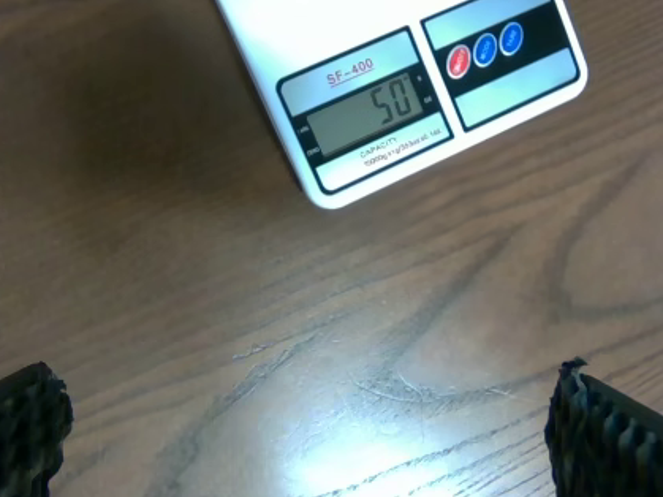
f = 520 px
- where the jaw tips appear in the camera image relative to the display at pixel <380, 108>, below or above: below
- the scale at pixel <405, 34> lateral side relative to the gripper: right
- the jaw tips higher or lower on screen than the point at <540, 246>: lower
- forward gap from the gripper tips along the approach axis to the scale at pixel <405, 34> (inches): 7
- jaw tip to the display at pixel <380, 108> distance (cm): 16
